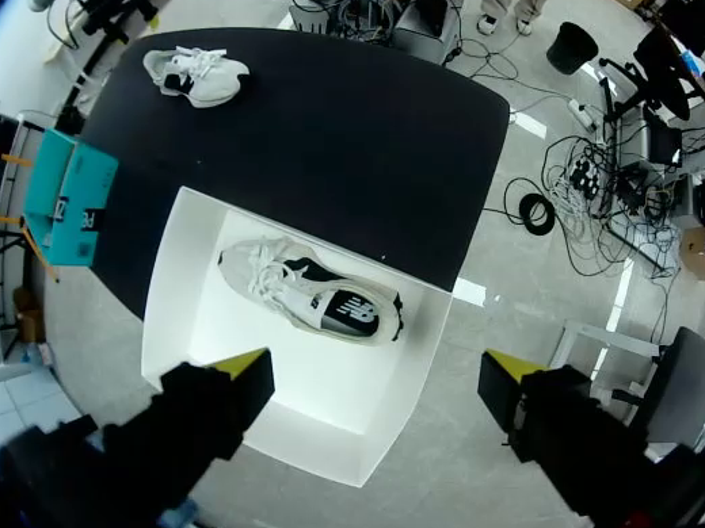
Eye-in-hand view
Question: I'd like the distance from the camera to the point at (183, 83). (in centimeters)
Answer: 41.2 centimeters

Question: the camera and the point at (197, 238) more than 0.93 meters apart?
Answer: no

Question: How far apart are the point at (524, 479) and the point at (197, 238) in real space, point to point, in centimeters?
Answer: 199.3 centimeters

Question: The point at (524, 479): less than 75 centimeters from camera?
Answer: no

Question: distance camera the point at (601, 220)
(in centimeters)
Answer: 105.6 centimeters

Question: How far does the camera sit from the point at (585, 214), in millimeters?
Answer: 1080 millimeters

